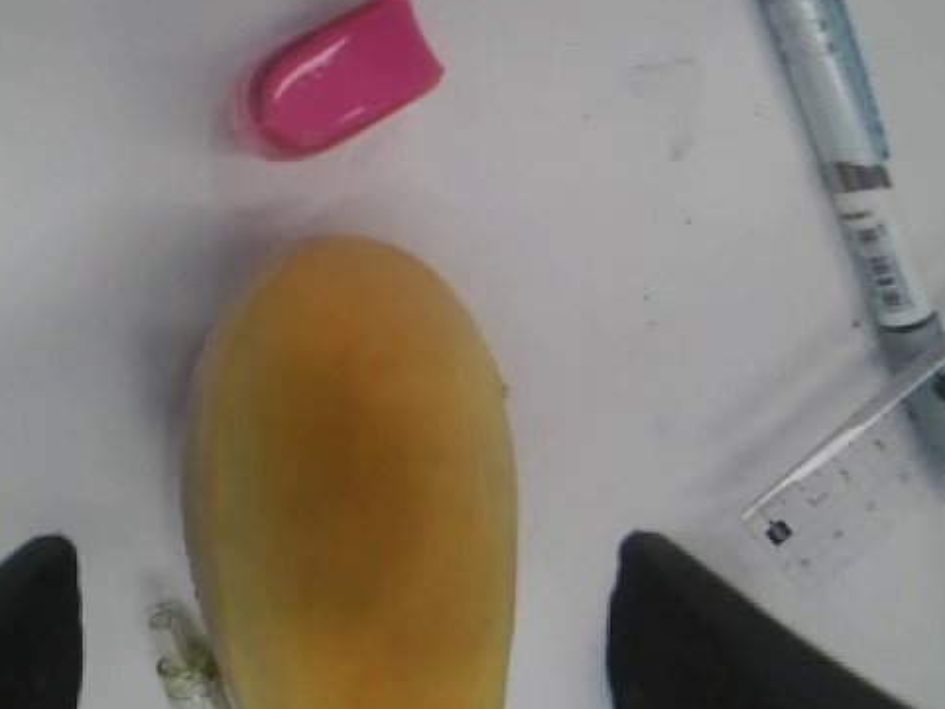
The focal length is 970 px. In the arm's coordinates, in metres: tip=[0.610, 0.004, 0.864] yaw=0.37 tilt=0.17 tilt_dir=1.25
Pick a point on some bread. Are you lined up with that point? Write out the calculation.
Bread: at (359, 540)
Spot straight below the gripper: (323, 503)
Gap right in the picture: about 0.006 m
Gap up in the picture: about -0.007 m
Picture right, in the arm's axes = (cos(yaw), sin(yaw)) = (cos(0.37), sin(0.37)) = (0.932, 0.362)
Picture up, in the arm's axes = (-sin(yaw), cos(yaw)) = (-0.362, 0.932)
Move = gap right * picture right + gap up * picture up = 0.006 * (0.932, 0.362) + (-0.007) * (-0.362, 0.932) = (0.008, -0.004) m
Goal = tip + move = (0.610, 0.004) + (0.008, -0.004) = (0.618, 0.000) m
Distance to move = sqrt(0.008^2 + (-0.004)^2) = 0.009 m
Lined up (within 0.02 m)? 0.009 < 0.02, so yes
